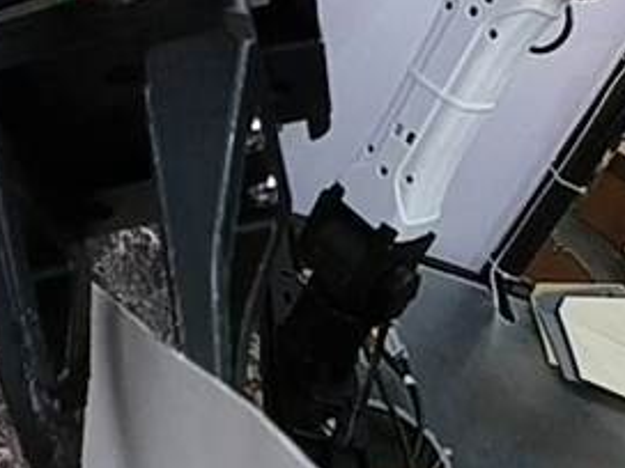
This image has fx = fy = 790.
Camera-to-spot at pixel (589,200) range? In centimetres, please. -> 356.9
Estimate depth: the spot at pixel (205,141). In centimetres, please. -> 14.1
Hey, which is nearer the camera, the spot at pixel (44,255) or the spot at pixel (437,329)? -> spot at pixel (44,255)
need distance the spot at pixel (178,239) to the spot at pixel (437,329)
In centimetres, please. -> 63.3
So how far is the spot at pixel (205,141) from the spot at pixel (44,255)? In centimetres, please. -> 5.2
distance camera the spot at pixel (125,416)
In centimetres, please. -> 14.2
